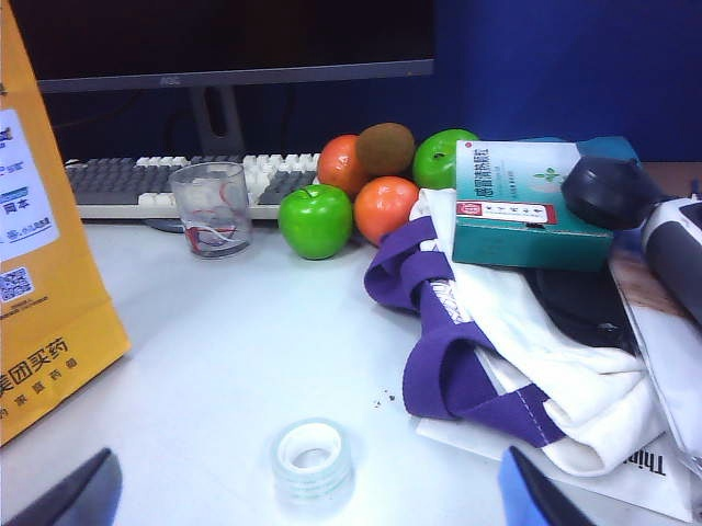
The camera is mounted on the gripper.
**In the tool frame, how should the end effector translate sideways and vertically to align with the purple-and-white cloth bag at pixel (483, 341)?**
81 mm to the right, 117 mm down

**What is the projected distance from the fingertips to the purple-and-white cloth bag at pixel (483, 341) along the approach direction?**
about 171 mm

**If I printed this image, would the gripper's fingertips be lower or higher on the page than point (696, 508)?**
higher

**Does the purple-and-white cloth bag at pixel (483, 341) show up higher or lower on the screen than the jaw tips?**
higher

